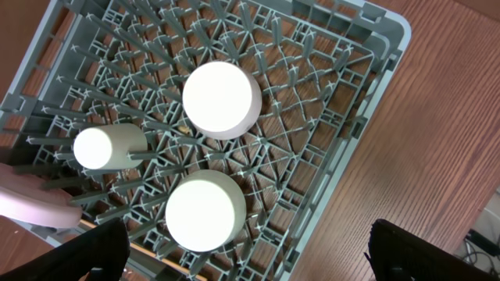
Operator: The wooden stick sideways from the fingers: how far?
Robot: About 16.9 cm left.
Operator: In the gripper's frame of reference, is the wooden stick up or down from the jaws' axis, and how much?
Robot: Just 27.2 cm down.
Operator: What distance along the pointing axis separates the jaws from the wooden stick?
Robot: 22.8 cm ahead.
